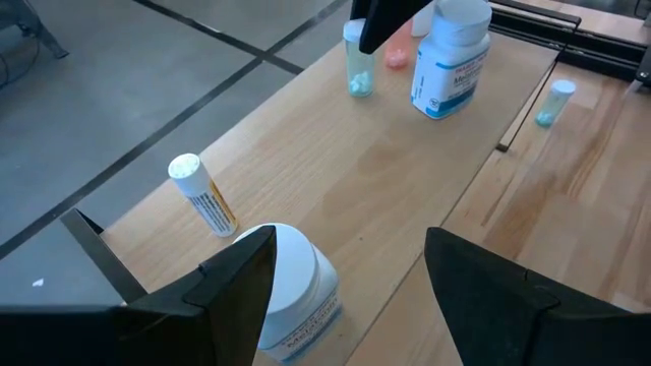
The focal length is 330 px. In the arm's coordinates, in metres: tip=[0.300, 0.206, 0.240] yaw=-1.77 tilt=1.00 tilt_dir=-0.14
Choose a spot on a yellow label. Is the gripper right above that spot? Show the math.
Yellow label: pixel (221, 201)
Going straight down, the gripper lands at: (362, 326)
Offset right in the picture ≈ -0.085 m
Offset up in the picture ≈ 0.069 m
Picture right, in the arm's axes = (cos(yaw), sin(yaw)) = (cos(-1.77), sin(-1.77)) = (-0.198, -0.980)
Picture up, in the arm's axes = (-sin(yaw), cos(yaw)) = (0.980, -0.198)
Move = offset right · picture right + offset up · picture up = -0.085 · (-0.198, -0.980) + 0.069 · (0.980, -0.198) = (0.084, 0.070) m
New position = tip + move = (0.300, 0.206) + (0.084, 0.070) = (0.384, 0.276) m
Distance to move = √(0.084² + 0.070²) = 0.109 m
Lined up (within 0.02 m)? 0.109 ≥ 0.02, so no
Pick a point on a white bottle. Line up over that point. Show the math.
White bottle: pixel (296, 296)
Going straight down, the gripper lands at: (362, 326)
Offset right in the picture ≈ -0.024 m
Offset up in the picture ≈ -0.009 m (measured in the arm's xy plane; from this camera angle, the point appears above the landing spot)
Picture right, in the arm's axes = (cos(yaw), sin(yaw)) = (cos(-1.77), sin(-1.77)) = (-0.198, -0.980)
Picture up, in the arm's axes = (-sin(yaw), cos(yaw)) = (0.980, -0.198)
Move = offset right · picture right + offset up · picture up = -0.024 · (-0.198, -0.980) + (-0.009) · (0.980, -0.198) = (-0.004, 0.025) m
New position = tip + move = (0.300, 0.206) + (-0.004, 0.025) = (0.296, 0.231) m
Distance to move = √((-0.004)² + 0.025²) = 0.025 m
Lined up before moving (within 0.02 m)? 0.025 ≥ 0.02, so no
